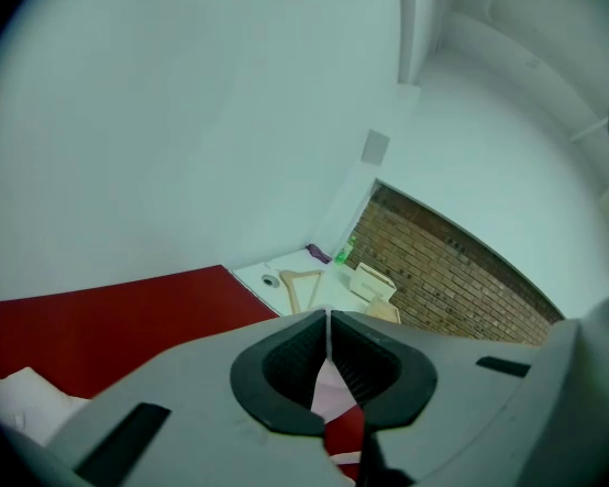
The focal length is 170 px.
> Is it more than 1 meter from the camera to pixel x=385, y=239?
Yes.
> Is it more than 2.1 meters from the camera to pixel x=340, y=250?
No.
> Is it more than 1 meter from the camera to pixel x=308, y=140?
No.
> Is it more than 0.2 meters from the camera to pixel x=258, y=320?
Yes.
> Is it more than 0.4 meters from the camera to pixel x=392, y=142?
Yes.
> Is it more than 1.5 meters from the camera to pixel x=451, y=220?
No.
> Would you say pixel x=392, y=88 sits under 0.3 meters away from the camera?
No.
